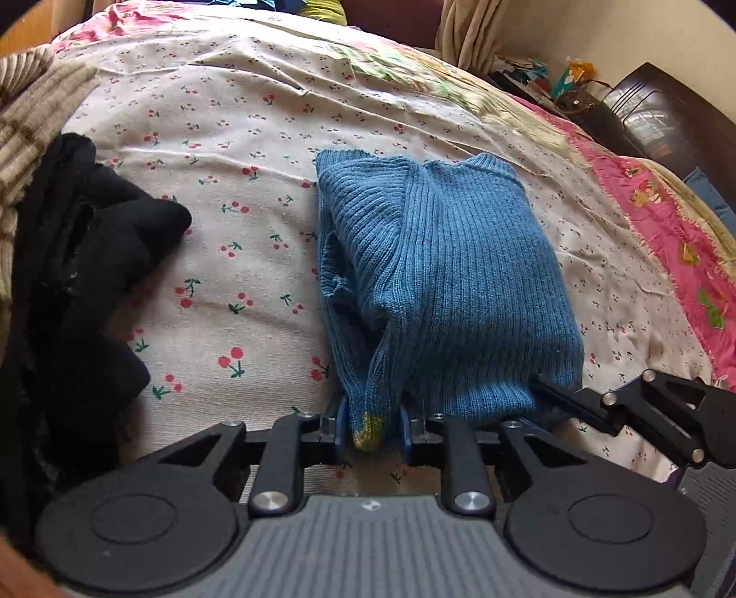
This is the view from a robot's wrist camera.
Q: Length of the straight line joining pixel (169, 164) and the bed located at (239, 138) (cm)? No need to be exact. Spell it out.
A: seven centimetres
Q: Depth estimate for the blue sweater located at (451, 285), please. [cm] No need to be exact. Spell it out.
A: seventeen centimetres
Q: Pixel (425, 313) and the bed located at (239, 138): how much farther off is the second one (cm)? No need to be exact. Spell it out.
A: ten centimetres
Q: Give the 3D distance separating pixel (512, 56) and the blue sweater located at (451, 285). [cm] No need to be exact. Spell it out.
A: two hundred twenty-two centimetres
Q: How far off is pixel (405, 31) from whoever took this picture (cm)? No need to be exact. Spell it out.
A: one hundred forty-six centimetres
